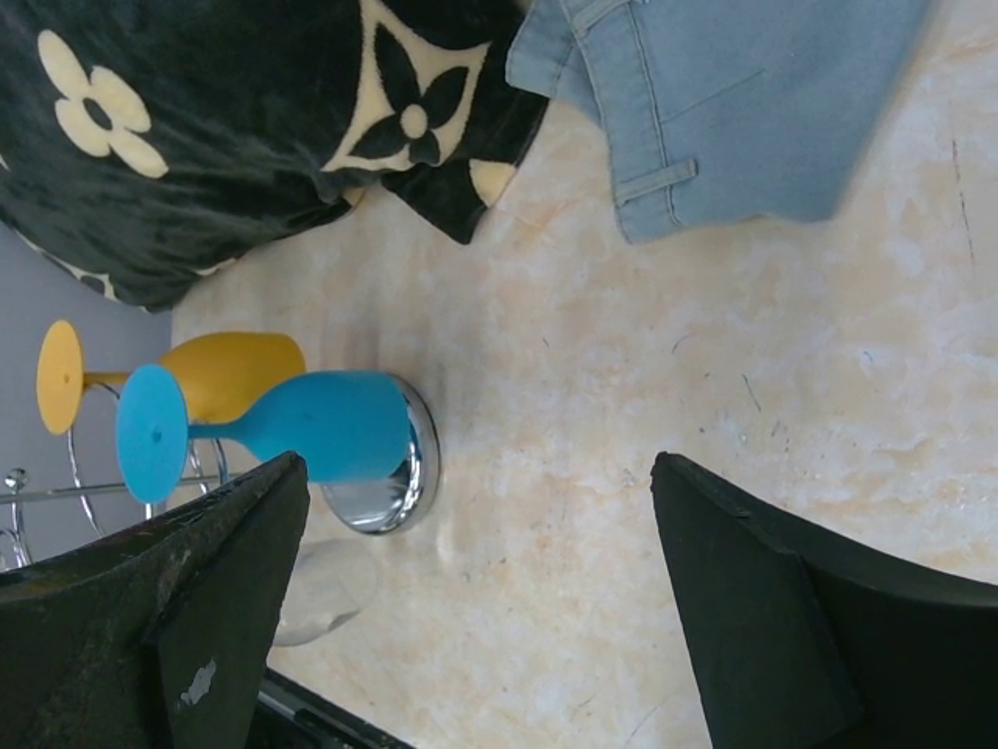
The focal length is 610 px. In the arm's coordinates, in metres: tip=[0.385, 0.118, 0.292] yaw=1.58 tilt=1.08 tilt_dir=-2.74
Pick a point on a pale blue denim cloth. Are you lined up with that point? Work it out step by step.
Pale blue denim cloth: pixel (736, 108)
Where the gripper would land if lowered straight down: (754, 443)
Gap right in the image ≈ 0.005 m (measured parallel to the ground, though from here the point appears left of the landing spot)
Gap up in the image ≈ 0.196 m
Image right, in the arm's axes = (cos(yaw), sin(yaw)) = (cos(1.58), sin(1.58)) = (-0.009, 1.000)
Image up, in the arm's axes = (-sin(yaw), cos(yaw)) = (-1.000, -0.009)
Move = gap right × image right + gap up × image up = 0.005 × (-0.009, 1.000) + 0.196 × (-1.000, -0.009) = (-0.196, 0.003) m
Goal = tip + move = (0.385, 0.118) + (-0.196, 0.003) = (0.189, 0.121) m
Length of the move = √((-0.196)² + 0.003²) = 0.196 m
Lined up (within 0.02 m)? 0.196 ≥ 0.02, so no
